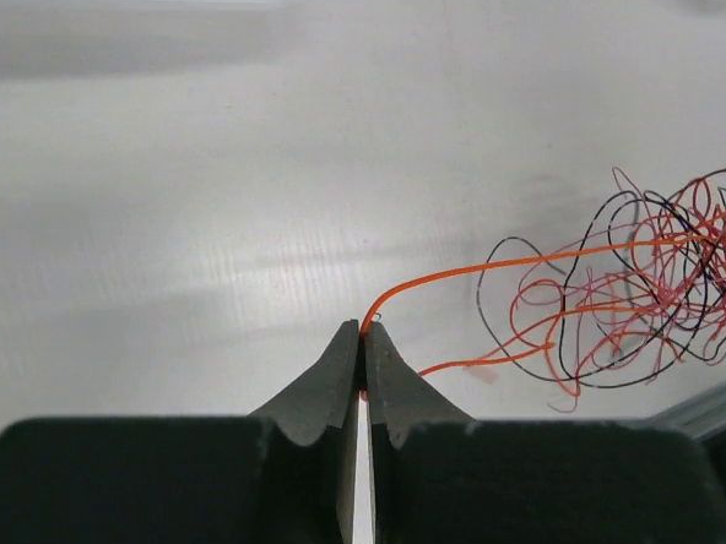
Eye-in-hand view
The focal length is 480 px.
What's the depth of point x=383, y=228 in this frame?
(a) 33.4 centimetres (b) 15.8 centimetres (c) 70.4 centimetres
a
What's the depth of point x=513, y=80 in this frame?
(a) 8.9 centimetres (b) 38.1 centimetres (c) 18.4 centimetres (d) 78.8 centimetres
b
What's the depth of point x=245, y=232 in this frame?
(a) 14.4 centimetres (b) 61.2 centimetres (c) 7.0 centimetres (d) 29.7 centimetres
d
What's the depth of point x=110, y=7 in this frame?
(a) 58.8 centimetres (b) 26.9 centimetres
b
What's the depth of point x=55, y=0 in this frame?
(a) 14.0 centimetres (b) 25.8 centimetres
b
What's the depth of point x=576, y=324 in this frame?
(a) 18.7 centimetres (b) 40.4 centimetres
b
